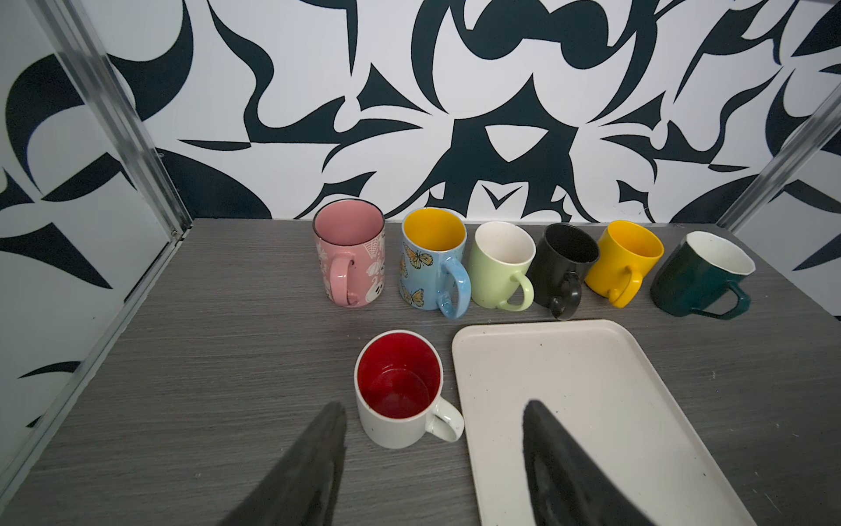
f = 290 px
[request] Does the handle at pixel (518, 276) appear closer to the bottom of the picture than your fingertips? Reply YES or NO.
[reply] NO
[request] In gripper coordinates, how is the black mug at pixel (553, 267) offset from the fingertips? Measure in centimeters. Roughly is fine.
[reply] right by 18 centimeters; down by 12 centimeters; forward by 30 centimeters
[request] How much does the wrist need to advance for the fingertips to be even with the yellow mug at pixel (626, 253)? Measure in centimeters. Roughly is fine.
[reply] 31 centimeters
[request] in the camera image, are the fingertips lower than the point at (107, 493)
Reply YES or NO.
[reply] NO
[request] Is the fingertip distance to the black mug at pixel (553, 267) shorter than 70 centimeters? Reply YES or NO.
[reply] YES
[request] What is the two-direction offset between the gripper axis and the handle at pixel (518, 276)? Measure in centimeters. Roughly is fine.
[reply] right by 11 centimeters; down by 10 centimeters
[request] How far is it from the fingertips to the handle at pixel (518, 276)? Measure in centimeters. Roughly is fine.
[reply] 30 centimeters
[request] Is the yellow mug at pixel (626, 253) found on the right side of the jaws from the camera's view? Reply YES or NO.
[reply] YES
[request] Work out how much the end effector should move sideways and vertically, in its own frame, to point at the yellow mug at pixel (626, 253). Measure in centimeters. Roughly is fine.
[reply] right by 28 centimeters; down by 10 centimeters
